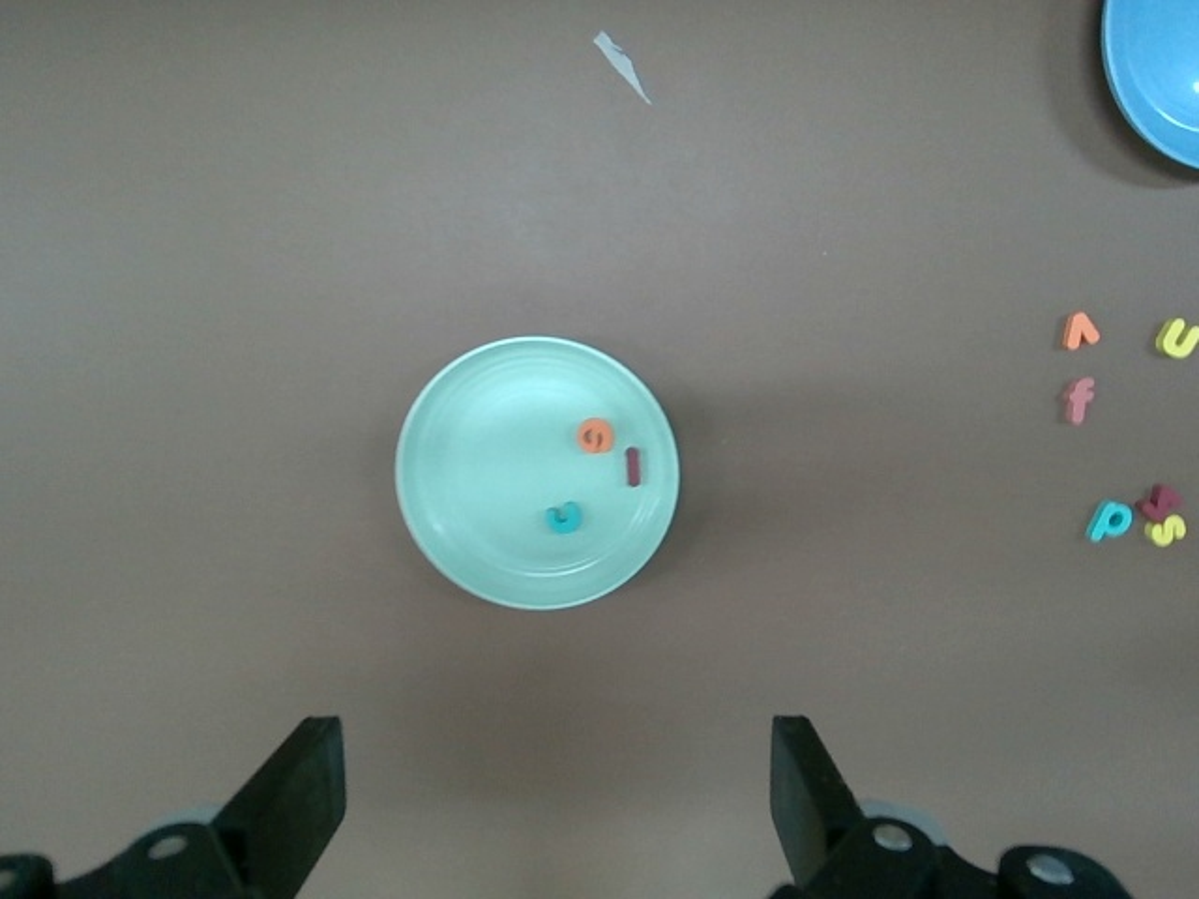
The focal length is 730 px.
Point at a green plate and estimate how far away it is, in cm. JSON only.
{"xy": [493, 463], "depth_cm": 52.5}
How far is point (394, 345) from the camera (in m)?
0.512
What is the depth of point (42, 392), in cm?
51.7
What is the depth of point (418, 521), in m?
0.516
